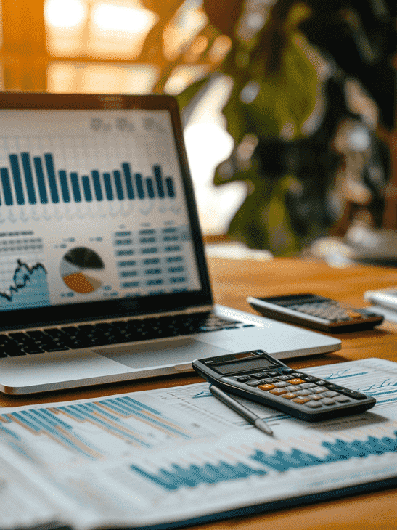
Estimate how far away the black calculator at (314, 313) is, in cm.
96.8
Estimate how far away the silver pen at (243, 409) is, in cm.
59.2
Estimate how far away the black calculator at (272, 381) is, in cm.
62.5
